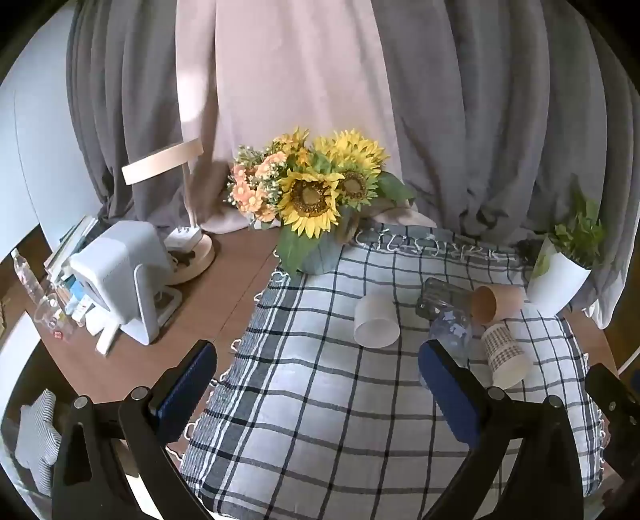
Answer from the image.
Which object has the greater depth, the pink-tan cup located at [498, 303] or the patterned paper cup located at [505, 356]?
The pink-tan cup is more distant.
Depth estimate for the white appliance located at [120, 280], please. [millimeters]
The depth is 282 mm.
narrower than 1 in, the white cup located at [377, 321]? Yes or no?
No
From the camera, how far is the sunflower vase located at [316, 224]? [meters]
Somewhere near 0.33 m.
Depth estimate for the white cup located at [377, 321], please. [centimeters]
Close to 33 cm.
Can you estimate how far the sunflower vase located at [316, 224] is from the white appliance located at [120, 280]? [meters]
It's about 0.31 m.
